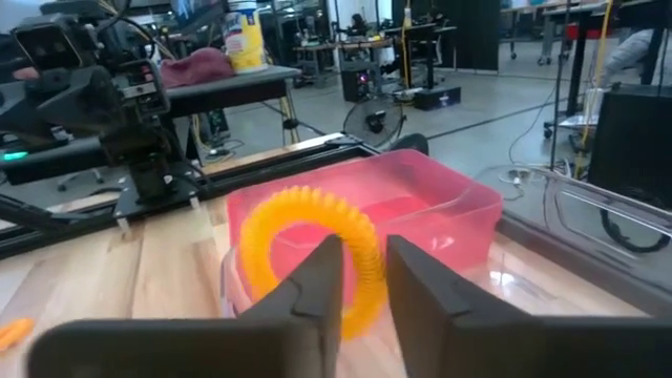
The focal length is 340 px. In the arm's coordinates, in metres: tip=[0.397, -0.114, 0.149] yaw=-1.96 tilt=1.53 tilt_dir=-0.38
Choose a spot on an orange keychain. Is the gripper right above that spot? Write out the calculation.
Orange keychain: at (22, 324)
Spot straight below the gripper: (366, 249)
Offset right in the image ≈ -0.346 m
Offset up in the image ≈ 0.165 m (measured in the arm's xy plane; from this camera angle, the point appears below the landing spot)
Image right, in the arm's axes = (cos(yaw), sin(yaw)) = (cos(-1.96), sin(-1.96)) = (-0.379, -0.925)
Image up, in the arm's axes = (-sin(yaw), cos(yaw)) = (0.925, -0.379)
Move = offset right · image right + offset up · image up = -0.346 · (-0.379, -0.925) + 0.165 · (0.925, -0.379) = (0.284, 0.258) m
Target = tip + move = (0.397, -0.114) + (0.284, 0.258) = (0.681, 0.144) m
Distance to move = √(0.284² + 0.258²) = 0.384 m
Lined up (within 0.02 m)? 0.384 ≥ 0.02, so no
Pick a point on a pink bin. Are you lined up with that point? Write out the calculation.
Pink bin: at (400, 179)
Spot straight below the gripper: (366, 249)
Offset right in the image ≈ 0.067 m
Offset up in the image ≈ 0.357 m
Image right, in the arm's axes = (cos(yaw), sin(yaw)) = (cos(-1.96), sin(-1.96)) = (-0.379, -0.925)
Image up, in the arm's axes = (-sin(yaw), cos(yaw)) = (0.925, -0.379)
Move = offset right · image right + offset up · image up = 0.067 · (-0.379, -0.925) + 0.357 · (0.925, -0.379) = (0.305, -0.197) m
Target = tip + move = (0.397, -0.114) + (0.305, -0.197) = (0.702, -0.311) m
Distance to move = √(0.305² + (-0.197)²) = 0.363 m
Lined up (within 0.02 m)? 0.363 ≥ 0.02, so no
